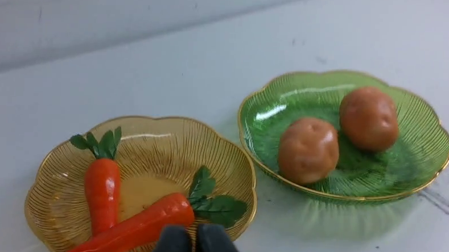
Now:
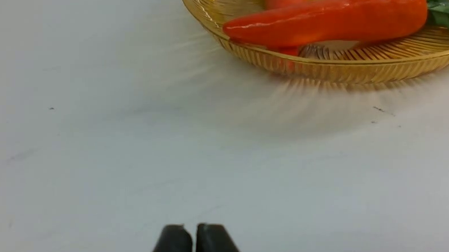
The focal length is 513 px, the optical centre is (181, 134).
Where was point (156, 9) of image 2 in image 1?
[1, 212]
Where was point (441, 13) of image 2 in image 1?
[203, 211]
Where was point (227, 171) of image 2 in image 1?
out of view
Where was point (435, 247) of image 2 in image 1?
out of view
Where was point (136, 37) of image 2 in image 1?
out of view
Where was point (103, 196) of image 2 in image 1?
out of view
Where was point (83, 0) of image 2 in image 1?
out of view
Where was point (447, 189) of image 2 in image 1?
out of view
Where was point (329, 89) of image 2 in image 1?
out of view
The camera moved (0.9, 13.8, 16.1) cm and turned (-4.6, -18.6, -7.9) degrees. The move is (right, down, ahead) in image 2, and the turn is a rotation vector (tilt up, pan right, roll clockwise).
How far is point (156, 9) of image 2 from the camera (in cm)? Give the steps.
In image 1: (1, 212)
Lens distortion: small
Without the rotation = (1, 212) rotated by (4.6, 18.6, 7.9) degrees = (169, 154)
Shift in y = 154 - 9 = 145 px
Pixels from centre = 154 - 134 = 20 px
Depth = (focal length × move down - pixels from centre × move ahead) / shift = (513 × 13.8 - 20 × 16.1) / 145 = (7079.4 - 322) / 145 = 6757.4 / 145 = 46.6 cm
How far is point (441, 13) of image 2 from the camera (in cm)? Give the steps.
In image 1: (203, 211)
Lens distortion: small
Without the rotation = (203, 211) rotated by (4.6, 18.6, 7.9) degrees = (368, 187)
Shift in y = 187 - 13 = 174 px
Pixels from centre = 187 - 134 = 53 px
Depth = (focal length × move down - pixels from centre × move ahead) / shift = (513 × 13.8 - 53 × 16.1) / 174 = (7079.4 - 853.3) / 174 = 6226.1 / 174 = 35.8 cm
